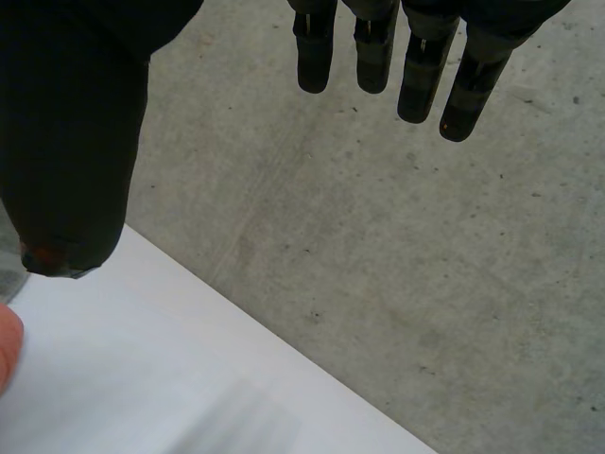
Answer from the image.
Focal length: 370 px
nearer to lens (point (243, 114) / point (468, 183)) ... Point (468, 183)
nearer to lens (point (219, 380) / point (560, 195)) ... Point (219, 380)
real distance the concrete wall near (425, 265) to point (243, 114) ... 17.0 in
d(point (560, 195), point (468, 183)) ... 5.3 in
point-to-point distance point (386, 213)–point (219, 380) ... 14.7 in
estimated depth of the concrete wall near (425, 265) ... 24.7 in
